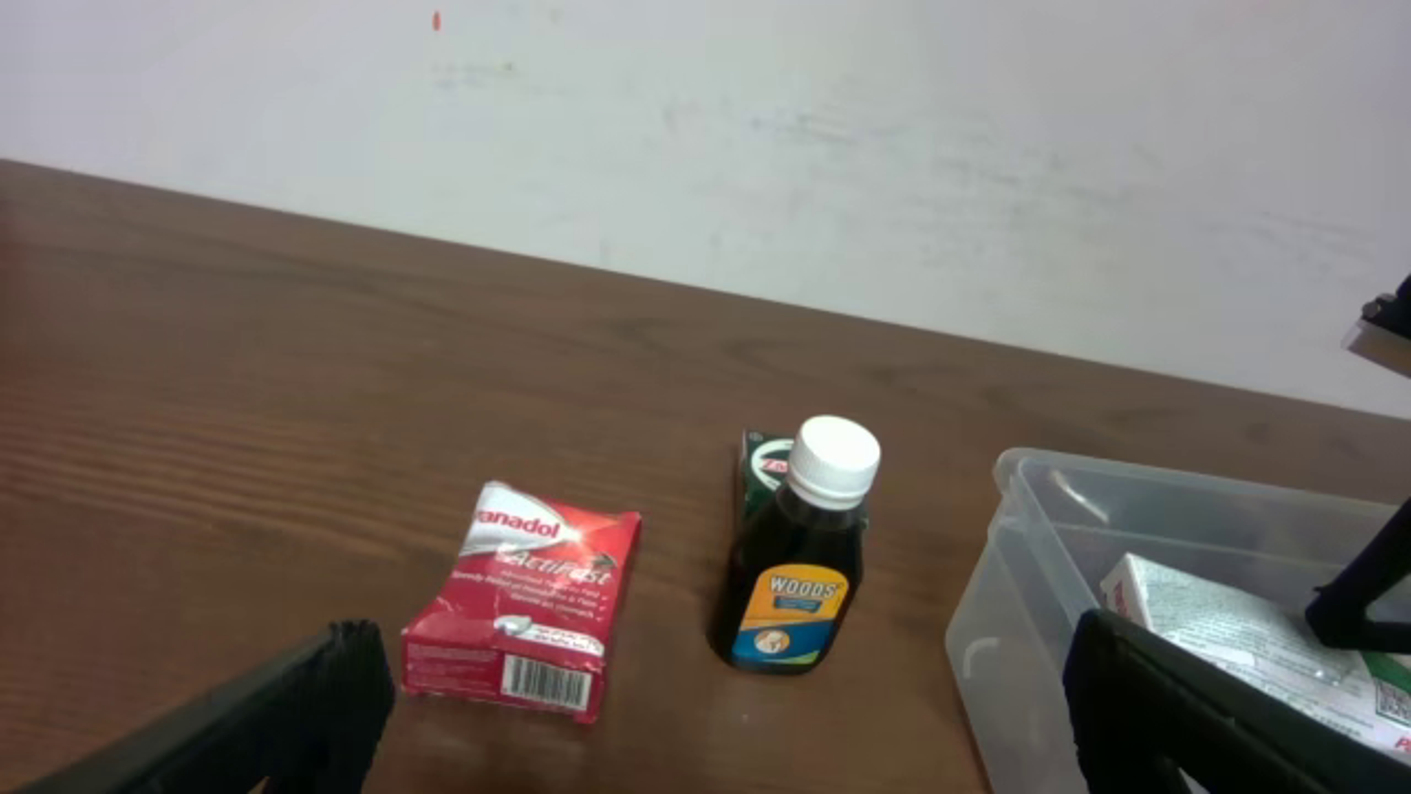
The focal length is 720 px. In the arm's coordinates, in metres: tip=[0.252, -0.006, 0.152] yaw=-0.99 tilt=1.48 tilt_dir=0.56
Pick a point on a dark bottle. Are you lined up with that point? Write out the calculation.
Dark bottle: pixel (796, 552)
Spot straight below the gripper: below the picture
Offset right in the picture ≈ 0.053 m
Offset up in the picture ≈ 0.128 m
Picture right, in the arm's axes = (cos(yaw), sin(yaw)) = (cos(-0.99), sin(-0.99)) = (0.549, -0.836)
Picture up, in the arm's axes = (-sin(yaw), cos(yaw)) = (0.836, 0.549)
Move = offset right * picture right + offset up * picture up = 0.053 * (0.549, -0.836) + 0.128 * (0.836, 0.549) = (0.136, 0.026) m
Target = tip + move = (0.252, -0.006) + (0.136, 0.026) = (0.388, 0.020) m
Length of the move = sqrt(0.136^2 + 0.026^2) = 0.138 m
Lined up (within 0.02 m)? 0.138 >= 0.02, so no
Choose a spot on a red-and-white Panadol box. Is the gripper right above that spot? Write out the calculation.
Red-and-white Panadol box: pixel (508, 638)
Spot straight below the gripper: below the picture
Offset right in the picture ≈ -0.042 m
Offset up in the picture ≈ 0.103 m
Picture right, in the arm's axes = (cos(yaw), sin(yaw)) = (cos(-0.99), sin(-0.99)) = (0.549, -0.836)
Picture up, in the arm's axes = (-sin(yaw), cos(yaw)) = (0.836, 0.549)
Move = offset right * picture right + offset up * picture up = -0.042 * (0.549, -0.836) + 0.103 * (0.836, 0.549) = (0.063, 0.092) m
Target = tip + move = (0.252, -0.006) + (0.063, 0.092) = (0.315, 0.086) m
Length of the move = sqrt(0.063^2 + 0.092^2) = 0.112 m
Lined up (within 0.02 m)? 0.112 >= 0.02, so no
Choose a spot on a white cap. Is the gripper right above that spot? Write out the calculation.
White cap: pixel (834, 455)
Spot straight below the gripper: below the picture
Offset right in the picture ≈ 0.056 m
Offset up in the picture ≈ 0.136 m
Picture right, in the arm's axes = (cos(yaw), sin(yaw)) = (cos(-0.99), sin(-0.99)) = (0.549, -0.836)
Picture up, in the arm's axes = (-sin(yaw), cos(yaw)) = (0.836, 0.549)
Move = offset right * picture right + offset up * picture up = 0.056 * (0.549, -0.836) + 0.136 * (0.836, 0.549) = (0.144, 0.028) m
Target = tip + move = (0.252, -0.006) + (0.144, 0.028) = (0.396, 0.022) m
Length of the move = sqrt(0.144^2 + 0.028^2) = 0.147 m
Lined up (within 0.02 m)? 0.147 >= 0.02, so no
